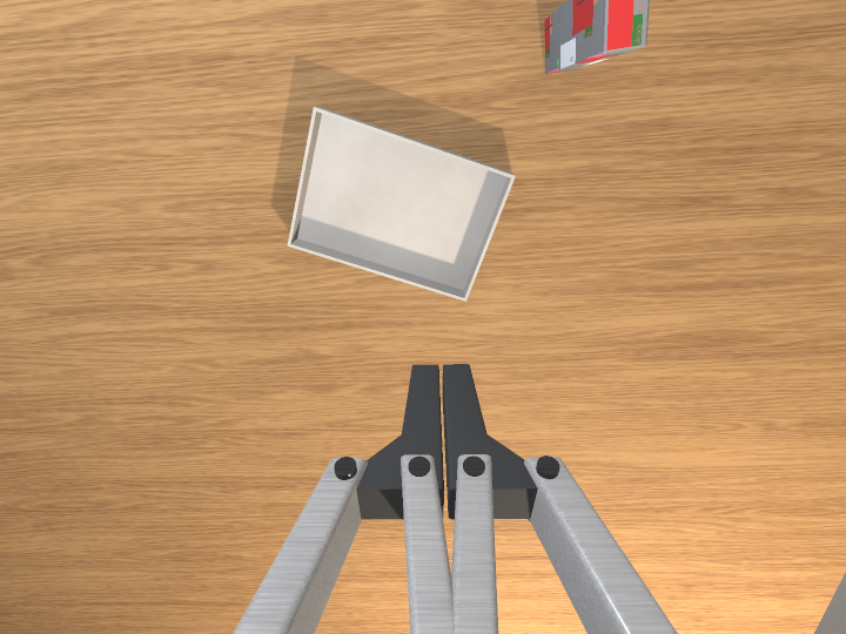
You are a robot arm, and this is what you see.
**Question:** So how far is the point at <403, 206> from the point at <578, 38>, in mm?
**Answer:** 140

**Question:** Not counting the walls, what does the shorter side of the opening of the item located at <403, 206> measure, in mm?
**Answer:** 85

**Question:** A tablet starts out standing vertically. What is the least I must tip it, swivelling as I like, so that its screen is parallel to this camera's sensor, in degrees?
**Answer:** 65

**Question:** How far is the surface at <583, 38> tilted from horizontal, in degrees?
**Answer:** 90

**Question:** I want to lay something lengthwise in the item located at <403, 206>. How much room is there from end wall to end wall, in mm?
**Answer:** 124

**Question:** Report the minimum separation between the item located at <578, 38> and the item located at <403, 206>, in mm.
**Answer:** 58

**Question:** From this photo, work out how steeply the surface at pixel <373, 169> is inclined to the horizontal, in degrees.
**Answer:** 0

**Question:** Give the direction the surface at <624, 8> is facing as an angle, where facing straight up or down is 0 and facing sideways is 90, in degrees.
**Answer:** 0

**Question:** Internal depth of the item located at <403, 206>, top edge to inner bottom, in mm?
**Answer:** 15

